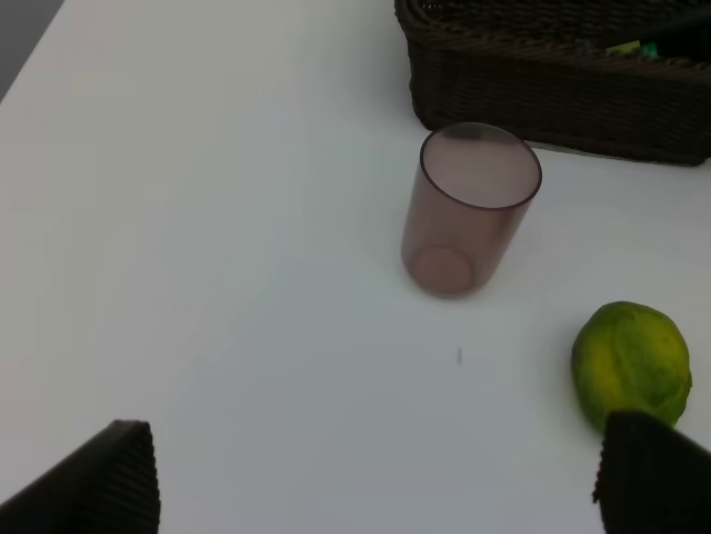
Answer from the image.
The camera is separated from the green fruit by 14.3 inches.
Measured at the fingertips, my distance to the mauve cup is 11.9 inches.
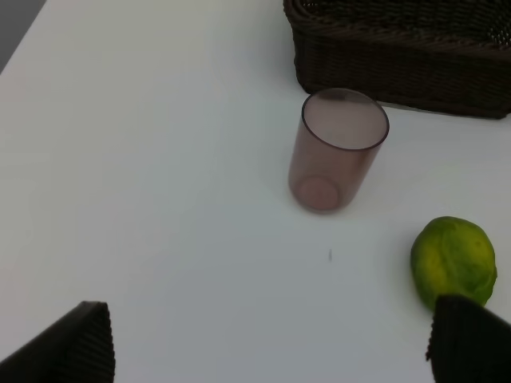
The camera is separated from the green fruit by 14.2 inches.
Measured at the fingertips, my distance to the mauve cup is 11.9 inches.
